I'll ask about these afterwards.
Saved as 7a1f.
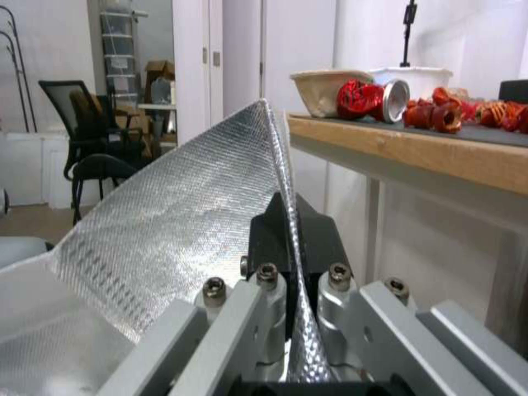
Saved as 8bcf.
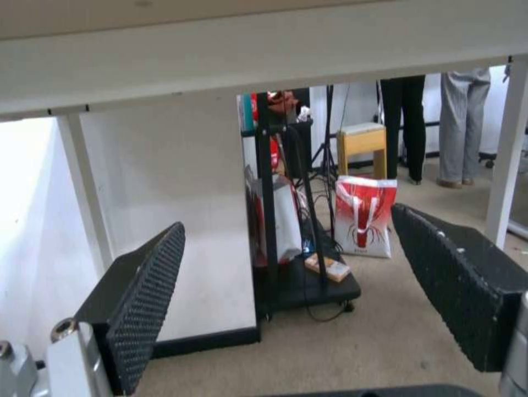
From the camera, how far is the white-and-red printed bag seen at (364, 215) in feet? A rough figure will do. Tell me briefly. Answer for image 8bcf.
4 ft, roughly.
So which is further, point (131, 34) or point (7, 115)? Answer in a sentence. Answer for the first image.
Point (131, 34) sits farther back.
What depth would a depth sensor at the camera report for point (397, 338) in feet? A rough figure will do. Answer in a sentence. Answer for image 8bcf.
It's about 3 ft away.
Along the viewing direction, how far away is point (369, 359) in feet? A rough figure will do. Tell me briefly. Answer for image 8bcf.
Roughly 3 ft from the viewpoint.
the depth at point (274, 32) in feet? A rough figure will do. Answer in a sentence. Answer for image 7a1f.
It's 4 ft away.
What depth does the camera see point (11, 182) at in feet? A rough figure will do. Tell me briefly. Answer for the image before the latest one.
7 ft.
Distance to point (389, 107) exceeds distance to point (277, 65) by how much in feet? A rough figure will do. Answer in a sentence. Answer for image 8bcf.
My estimate is 6 ft.
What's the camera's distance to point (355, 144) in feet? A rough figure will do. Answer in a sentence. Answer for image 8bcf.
It's about 7 ft away.
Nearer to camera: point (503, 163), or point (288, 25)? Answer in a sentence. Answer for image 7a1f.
Point (503, 163) is closer.
